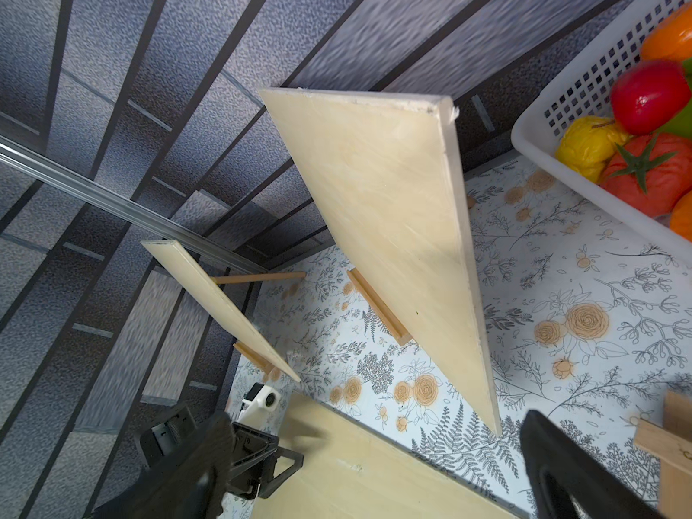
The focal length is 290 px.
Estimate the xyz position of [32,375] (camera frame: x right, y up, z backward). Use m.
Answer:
(-0.604, -0.211, -0.630)

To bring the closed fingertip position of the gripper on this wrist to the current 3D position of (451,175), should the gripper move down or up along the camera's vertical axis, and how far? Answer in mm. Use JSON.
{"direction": "up", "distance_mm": 84}

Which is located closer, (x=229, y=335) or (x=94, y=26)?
(x=94, y=26)

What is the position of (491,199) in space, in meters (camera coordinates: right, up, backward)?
(0.238, 0.090, -0.451)

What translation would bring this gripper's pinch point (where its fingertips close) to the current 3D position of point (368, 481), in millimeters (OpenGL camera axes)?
(22, -233, -301)

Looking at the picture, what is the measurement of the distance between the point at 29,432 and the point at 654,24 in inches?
44.19

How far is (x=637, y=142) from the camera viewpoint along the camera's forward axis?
263 millimetres

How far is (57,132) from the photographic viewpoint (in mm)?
646

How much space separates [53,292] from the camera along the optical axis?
2.227 ft

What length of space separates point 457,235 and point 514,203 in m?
0.354

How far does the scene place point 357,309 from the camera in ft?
1.890

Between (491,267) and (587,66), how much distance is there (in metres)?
0.247

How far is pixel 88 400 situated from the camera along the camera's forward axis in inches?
26.49

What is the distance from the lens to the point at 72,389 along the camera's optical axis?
661mm

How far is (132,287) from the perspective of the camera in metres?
0.778

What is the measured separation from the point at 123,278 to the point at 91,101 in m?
0.377

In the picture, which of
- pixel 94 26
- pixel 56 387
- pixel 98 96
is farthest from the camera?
pixel 56 387

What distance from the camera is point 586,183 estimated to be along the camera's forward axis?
253 millimetres

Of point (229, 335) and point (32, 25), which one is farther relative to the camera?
point (229, 335)

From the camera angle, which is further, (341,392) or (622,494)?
(341,392)

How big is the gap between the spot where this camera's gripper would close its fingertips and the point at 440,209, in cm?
9.4

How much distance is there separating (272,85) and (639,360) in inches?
22.94

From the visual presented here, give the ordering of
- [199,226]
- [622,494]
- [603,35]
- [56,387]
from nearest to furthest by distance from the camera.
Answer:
[622,494]
[603,35]
[56,387]
[199,226]

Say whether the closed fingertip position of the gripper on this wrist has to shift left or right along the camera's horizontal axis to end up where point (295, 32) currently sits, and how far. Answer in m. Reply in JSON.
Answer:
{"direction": "left", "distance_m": 0.079}

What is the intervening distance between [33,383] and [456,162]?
34.08 inches

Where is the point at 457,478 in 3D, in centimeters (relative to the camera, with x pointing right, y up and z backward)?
(13.0, -23.5, -32.1)

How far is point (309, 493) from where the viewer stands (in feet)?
1.514
